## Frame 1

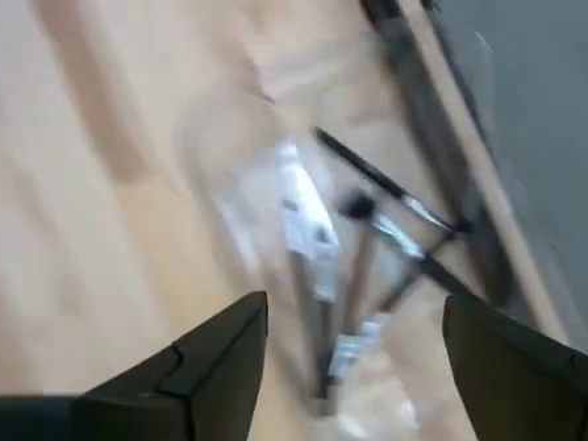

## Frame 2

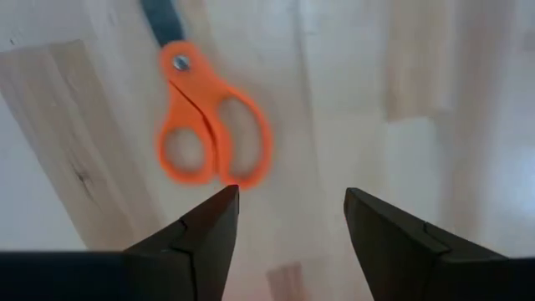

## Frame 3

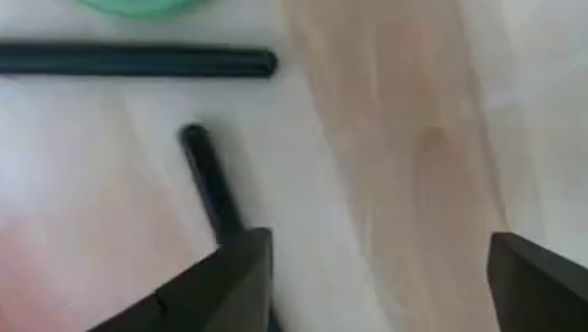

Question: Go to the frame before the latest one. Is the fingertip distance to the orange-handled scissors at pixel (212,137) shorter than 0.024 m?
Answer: No

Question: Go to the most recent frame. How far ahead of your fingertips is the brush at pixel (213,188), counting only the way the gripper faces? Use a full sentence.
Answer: Ignoring sideways offset, the brush at pixel (213,188) is ahead of the fingertips along the approach axis by 0.029 m.

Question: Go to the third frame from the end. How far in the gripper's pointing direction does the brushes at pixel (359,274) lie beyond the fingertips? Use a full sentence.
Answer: Ignoring sideways offset, the brushes at pixel (359,274) are ahead of the fingertips along the approach axis by 0.191 m.

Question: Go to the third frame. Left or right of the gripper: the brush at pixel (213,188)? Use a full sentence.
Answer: The side of the gripper that the brush at pixel (213,188) is on is the left.

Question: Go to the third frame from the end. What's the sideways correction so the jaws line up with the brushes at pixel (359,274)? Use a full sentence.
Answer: The left-right offset of the brushes at pixel (359,274) with respect to the end effector is 0.021 m to the right.

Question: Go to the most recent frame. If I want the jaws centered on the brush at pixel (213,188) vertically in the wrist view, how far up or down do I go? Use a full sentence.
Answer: Seen from the wrist camera, the brush at pixel (213,188) sits off the gripper axis vertically, at 0.002 m up.

